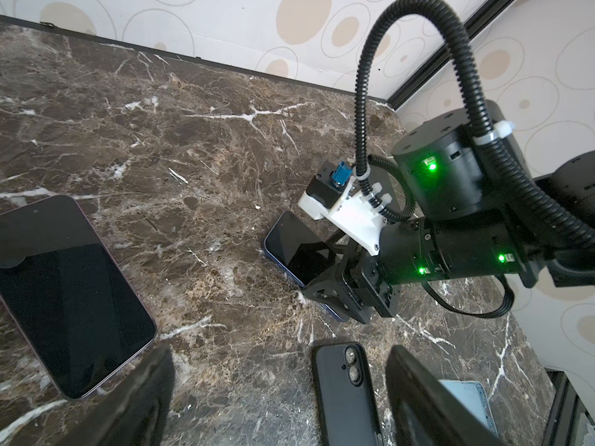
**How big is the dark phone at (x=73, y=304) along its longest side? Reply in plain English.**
Looks like 14.7cm.

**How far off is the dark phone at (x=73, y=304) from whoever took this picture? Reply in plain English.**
Roughly 20.7cm.

